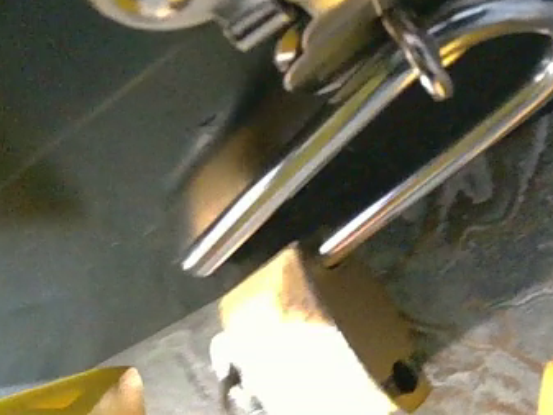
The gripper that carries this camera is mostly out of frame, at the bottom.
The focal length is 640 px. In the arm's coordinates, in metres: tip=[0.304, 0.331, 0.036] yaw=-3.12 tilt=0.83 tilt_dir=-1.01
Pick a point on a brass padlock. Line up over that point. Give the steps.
Brass padlock: pixel (310, 350)
Where the gripper would land: (344, 395)
Error right in the image ≈ -0.003 m
Error up in the image ≈ 0.006 m
Image right, in the arm's axes = (cos(yaw), sin(yaw)) = (cos(-3.12), sin(-3.12)) = (-1.000, -0.022)
Image up, in the arm's axes = (-sin(yaw), cos(yaw)) = (0.022, -1.000)
Move = error right × image right + error up × image up = -0.003 × (-1.000, -0.022) + 0.006 × (0.022, -1.000) = (0.003, -0.006) m
New position = tip + move = (0.304, 0.331) + (0.003, -0.006) = (0.307, 0.325) m
Distance to move = √(0.003² + (-0.006)²) = 0.007 m
Lined up already (within 0.02 m)? 0.007 < 0.02, so yes
